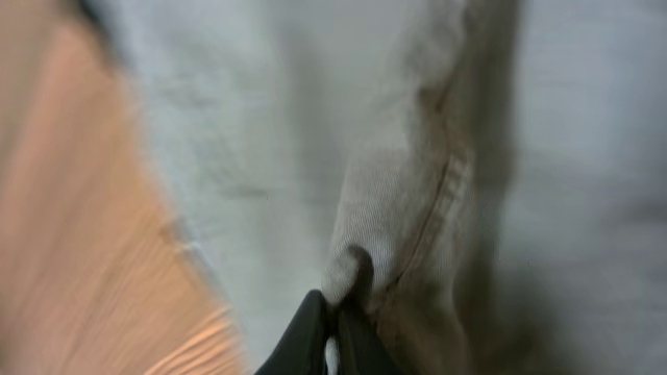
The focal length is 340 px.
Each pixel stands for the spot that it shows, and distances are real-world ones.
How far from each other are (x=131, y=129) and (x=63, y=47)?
13.8 centimetres

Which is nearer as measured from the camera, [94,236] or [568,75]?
[568,75]

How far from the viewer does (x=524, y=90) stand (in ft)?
0.526

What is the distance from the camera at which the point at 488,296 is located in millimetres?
167

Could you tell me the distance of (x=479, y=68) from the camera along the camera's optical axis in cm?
16.3

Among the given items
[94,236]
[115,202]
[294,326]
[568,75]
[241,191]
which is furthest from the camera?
[94,236]

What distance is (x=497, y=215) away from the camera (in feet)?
0.541

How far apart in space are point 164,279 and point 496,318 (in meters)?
0.272

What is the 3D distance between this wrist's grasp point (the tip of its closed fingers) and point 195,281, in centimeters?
22.6

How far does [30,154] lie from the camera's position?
407 mm

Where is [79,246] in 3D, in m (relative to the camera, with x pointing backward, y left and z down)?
(-0.374, 0.280, 0.067)

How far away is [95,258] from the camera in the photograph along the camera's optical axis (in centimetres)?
36.1

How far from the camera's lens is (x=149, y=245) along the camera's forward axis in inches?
12.22

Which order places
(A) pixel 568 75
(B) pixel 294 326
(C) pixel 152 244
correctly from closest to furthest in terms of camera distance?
(B) pixel 294 326
(A) pixel 568 75
(C) pixel 152 244

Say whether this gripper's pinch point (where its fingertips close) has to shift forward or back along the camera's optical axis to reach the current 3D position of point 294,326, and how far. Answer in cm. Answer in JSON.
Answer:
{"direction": "back", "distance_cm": 2.4}

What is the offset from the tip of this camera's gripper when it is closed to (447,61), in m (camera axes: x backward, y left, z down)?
(-0.068, -0.057, -0.095)

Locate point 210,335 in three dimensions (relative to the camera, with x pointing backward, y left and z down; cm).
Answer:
(-28.4, 10.2, 12.7)

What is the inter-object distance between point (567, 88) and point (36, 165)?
524mm

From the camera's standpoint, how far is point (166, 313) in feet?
1.016

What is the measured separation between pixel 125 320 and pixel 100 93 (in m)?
0.229

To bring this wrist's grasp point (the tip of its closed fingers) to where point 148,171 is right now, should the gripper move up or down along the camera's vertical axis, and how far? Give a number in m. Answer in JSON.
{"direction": "up", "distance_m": 0.048}

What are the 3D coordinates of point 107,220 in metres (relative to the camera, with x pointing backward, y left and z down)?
(-0.340, 0.225, 0.035)

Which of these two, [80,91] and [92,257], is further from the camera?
[92,257]

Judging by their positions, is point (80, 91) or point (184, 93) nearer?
point (184, 93)

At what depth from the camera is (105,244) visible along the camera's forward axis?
0.347m

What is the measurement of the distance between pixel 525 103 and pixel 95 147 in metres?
0.373

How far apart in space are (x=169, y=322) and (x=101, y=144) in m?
0.185
